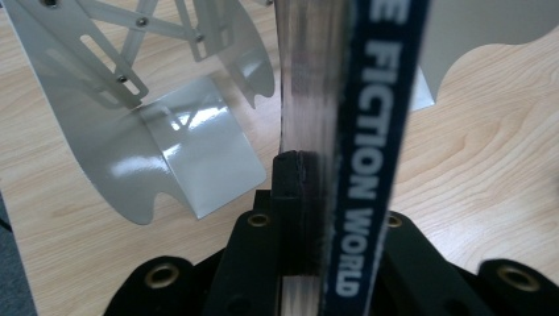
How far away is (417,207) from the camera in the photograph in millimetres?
312

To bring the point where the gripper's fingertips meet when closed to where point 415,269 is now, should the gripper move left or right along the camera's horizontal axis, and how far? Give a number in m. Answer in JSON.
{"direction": "right", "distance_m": 0.018}

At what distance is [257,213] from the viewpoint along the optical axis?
3.12 inches

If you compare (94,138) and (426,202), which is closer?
(94,138)

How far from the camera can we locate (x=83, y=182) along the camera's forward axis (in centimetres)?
28.6

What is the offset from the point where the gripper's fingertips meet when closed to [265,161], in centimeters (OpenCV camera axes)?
(-2.5, -0.5, 19.3)

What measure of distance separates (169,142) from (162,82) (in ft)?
0.228

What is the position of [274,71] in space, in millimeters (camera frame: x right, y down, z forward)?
(-6, -99, 326)

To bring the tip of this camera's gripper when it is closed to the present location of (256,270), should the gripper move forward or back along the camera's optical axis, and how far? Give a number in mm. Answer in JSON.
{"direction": "back", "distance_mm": 56}

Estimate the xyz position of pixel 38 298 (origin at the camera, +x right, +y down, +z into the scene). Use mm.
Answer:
(-223, 129, 263)

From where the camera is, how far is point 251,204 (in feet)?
0.972

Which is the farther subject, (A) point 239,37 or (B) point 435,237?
(B) point 435,237

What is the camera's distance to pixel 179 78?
1.032 feet

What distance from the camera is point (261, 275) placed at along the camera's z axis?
0.185ft

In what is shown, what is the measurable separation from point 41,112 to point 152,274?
0.330 metres

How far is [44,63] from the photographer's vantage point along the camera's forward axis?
0.469 ft

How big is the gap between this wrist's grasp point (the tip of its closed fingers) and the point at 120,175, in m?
0.112

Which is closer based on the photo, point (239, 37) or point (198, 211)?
point (239, 37)

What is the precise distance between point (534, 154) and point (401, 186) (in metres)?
0.174

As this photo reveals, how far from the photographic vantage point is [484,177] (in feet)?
1.070

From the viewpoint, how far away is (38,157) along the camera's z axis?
0.286 m

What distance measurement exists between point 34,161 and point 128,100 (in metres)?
0.113

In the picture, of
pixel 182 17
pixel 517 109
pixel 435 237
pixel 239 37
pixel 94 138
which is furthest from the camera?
pixel 517 109

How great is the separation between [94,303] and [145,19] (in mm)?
258

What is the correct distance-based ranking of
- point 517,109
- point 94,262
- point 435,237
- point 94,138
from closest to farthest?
point 94,138 < point 94,262 < point 435,237 < point 517,109

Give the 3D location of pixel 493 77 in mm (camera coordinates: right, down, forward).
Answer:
(266, -102, 352)

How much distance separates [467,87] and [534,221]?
0.171m
